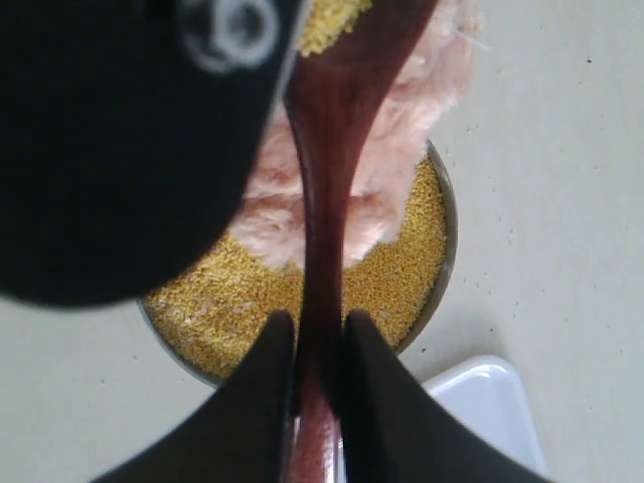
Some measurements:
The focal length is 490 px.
What distance separates the surface at (430,216) from the surface at (321,383)?
155 millimeters
What distance separates the surface at (574,337) from the camera?
362 millimeters
Nearer to camera: the surface at (86,313), or the surface at (321,383)?
the surface at (321,383)
What's the z-distance of the surface at (620,274) from the camera?
363 millimeters
Tell me how far into the scene the surface at (534,20) sits, measured from the camera.
309 millimeters
So how far is the surface at (86,313) from the surface at (534,20)?
314 millimeters
